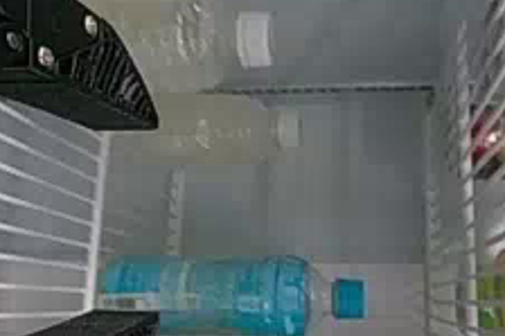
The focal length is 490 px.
Which side of the blue cap at (348, 287) would you tap to send it away from the middle of the picture, right or left?
=> Left.
Suppose two grippers wait at opposite side edges of the image. Which one, right or left, has the longer reach to the blue cap at (348, 287)?
=> Left.
